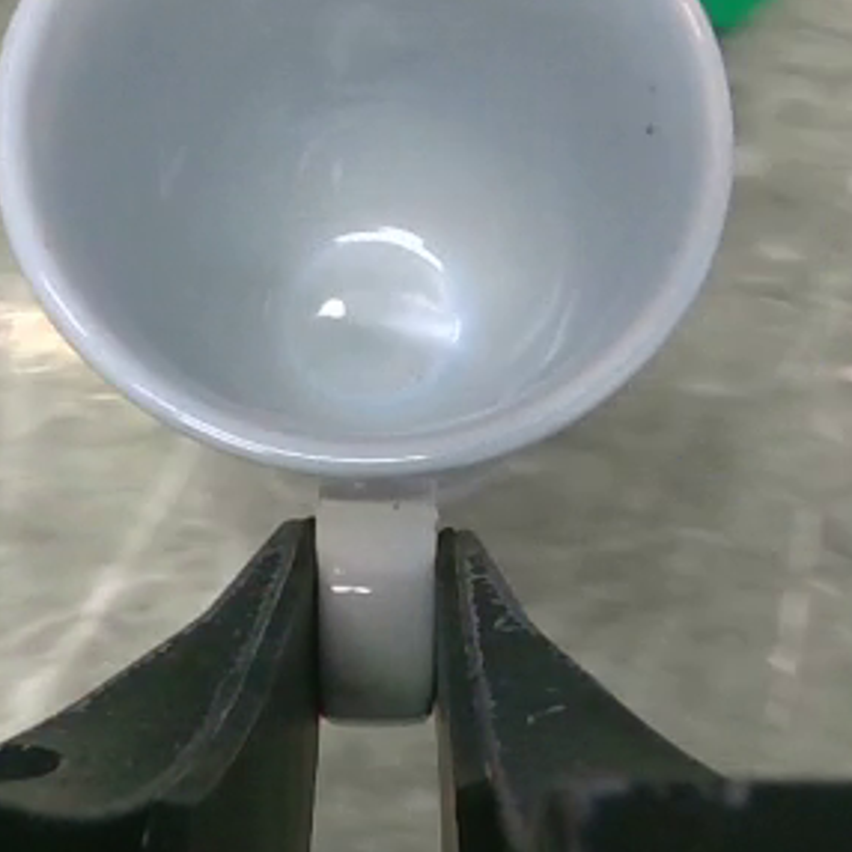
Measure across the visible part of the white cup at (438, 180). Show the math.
True size ≈ 8.0 cm
Opposite edges: (128, 396), (696, 2)
Apparent size = √((696 − 128)² + (396 − 2)²) = 691 px
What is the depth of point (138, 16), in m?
0.136
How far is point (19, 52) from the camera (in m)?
0.124
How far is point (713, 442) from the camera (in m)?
0.325
